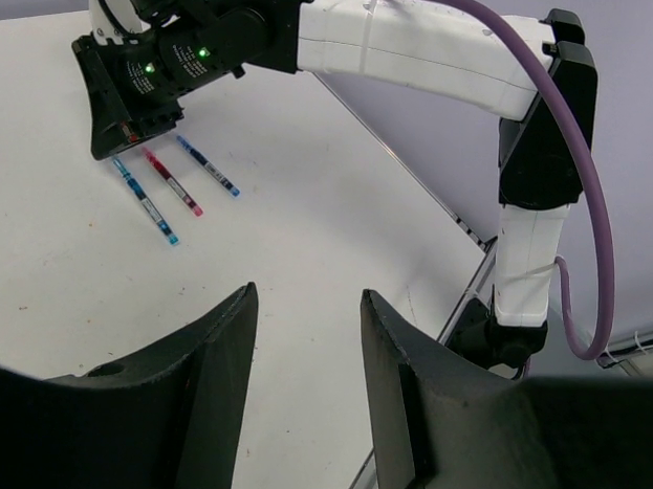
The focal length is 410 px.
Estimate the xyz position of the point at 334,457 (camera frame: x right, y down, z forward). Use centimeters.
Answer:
(0.9, 23.5, 44.8)

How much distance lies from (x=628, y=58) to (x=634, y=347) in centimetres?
49.8

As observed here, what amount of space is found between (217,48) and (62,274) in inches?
10.59

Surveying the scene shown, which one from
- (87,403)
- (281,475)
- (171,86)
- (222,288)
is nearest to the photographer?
(87,403)

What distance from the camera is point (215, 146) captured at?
580 millimetres

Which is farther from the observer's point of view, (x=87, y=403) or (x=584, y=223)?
(x=584, y=223)

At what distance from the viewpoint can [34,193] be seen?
16.91 inches

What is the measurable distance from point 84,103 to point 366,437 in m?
0.537

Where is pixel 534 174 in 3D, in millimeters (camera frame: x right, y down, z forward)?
(162, -55, 318)

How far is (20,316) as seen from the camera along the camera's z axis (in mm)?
371

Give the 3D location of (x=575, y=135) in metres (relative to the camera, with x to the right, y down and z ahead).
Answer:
(0.167, -0.073, 0.274)

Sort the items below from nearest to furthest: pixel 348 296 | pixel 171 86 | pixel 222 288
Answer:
pixel 171 86 → pixel 222 288 → pixel 348 296

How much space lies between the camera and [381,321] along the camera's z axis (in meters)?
0.110

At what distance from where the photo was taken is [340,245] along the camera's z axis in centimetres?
60.2

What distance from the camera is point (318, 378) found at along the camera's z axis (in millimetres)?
484

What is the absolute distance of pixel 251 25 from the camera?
0.306 meters

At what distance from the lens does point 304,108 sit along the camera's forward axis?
0.719 m

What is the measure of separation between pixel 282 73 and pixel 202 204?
1.124 ft

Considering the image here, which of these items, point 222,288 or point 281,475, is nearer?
point 281,475

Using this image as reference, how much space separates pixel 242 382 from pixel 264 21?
0.911 ft

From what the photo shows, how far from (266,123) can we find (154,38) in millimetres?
311

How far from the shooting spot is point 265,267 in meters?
0.523

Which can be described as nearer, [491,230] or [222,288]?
[222,288]
